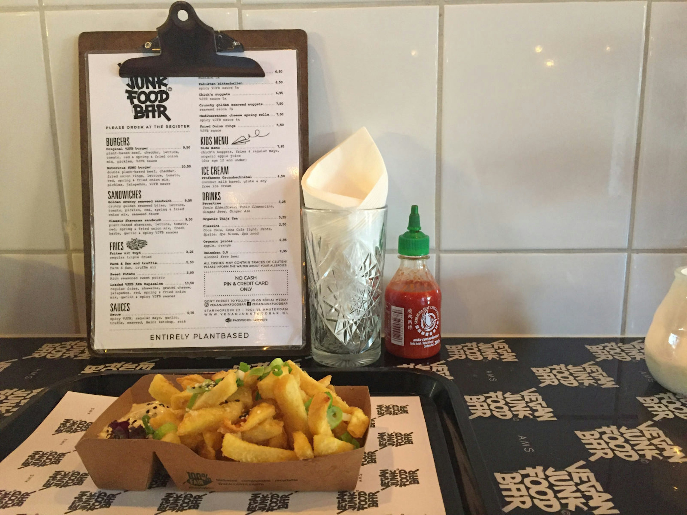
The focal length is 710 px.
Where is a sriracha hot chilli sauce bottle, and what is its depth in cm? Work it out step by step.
Pixel: (413, 299)
Edge pixels: (413, 358), (414, 205)
Size in the image = √((414 − 413)² + (358 − 205)²) = 153 px
Real size ≈ 14.3 cm
Depth = focal length × real size ÷ size in the image = 710 × 14.3 ÷ 153 = 66.4 cm
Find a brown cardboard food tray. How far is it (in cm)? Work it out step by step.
Pixel: (204, 471)
Edge pixels: (76, 450), (360, 463)
Size in the image = √((360 − 76)² + (463 − 450)²) = 284 px
Real size ≈ 19.8 cm
Depth = focal length × real size ÷ size in the image = 710 × 19.8 ÷ 284 = 49.5 cm
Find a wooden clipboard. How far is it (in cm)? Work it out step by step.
Pixel: (139, 43)
Edge pixels: (174, 353), (221, 32)
Size in the image = √((221 − 174)² + (353 − 32)²) = 324 px
Real size ≈ 31.2 cm
Depth = focal length × real size ÷ size in the image = 710 × 31.2 ÷ 324 = 68.4 cm
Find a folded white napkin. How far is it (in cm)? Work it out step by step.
Pixel: (347, 176)
Edge pixels: (304, 200), (382, 158)
Size in the image = √((382 − 304)² + (200 − 158)²) = 89 px
Real size ≈ 8.3 cm
Depth = focal length × real size ÷ size in the image = 710 × 8.3 ÷ 89 = 66.2 cm
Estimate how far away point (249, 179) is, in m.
0.692
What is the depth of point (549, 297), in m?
0.731
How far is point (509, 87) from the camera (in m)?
0.695
